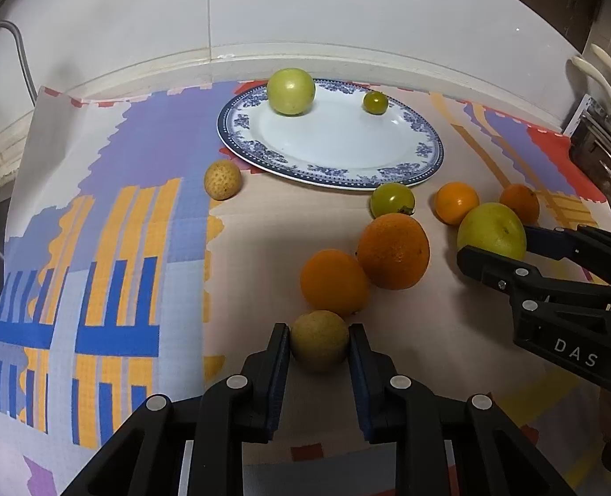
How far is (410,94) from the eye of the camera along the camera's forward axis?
320 mm

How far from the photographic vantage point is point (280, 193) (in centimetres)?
18.9

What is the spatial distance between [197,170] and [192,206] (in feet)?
0.135

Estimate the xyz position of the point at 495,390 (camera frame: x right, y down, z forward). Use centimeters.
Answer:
(10.9, 8.1, 11.2)

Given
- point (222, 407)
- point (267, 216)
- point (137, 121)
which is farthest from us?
point (137, 121)

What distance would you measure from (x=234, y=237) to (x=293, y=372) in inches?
3.45

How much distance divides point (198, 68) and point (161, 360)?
1.102 feet

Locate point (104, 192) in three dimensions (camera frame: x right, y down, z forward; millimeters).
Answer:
(-175, -50, 184)

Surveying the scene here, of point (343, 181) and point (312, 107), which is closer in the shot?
point (343, 181)

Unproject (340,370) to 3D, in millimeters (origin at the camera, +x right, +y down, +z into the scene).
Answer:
(17, 59, 120)

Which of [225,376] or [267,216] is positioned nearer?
[225,376]

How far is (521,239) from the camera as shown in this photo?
4.96 inches

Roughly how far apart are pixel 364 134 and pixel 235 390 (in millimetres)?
247

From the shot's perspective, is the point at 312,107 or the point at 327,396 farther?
the point at 312,107

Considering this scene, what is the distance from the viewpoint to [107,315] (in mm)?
125

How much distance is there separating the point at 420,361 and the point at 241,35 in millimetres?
384

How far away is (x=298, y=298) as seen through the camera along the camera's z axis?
14.2cm

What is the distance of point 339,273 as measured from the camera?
123 millimetres

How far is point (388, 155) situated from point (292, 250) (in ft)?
0.435

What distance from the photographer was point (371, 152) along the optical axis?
0.740ft

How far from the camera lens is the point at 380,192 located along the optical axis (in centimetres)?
16.5

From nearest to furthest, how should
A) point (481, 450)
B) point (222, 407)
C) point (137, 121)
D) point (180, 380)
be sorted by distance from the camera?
point (481, 450), point (222, 407), point (180, 380), point (137, 121)

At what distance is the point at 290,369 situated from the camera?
120 millimetres
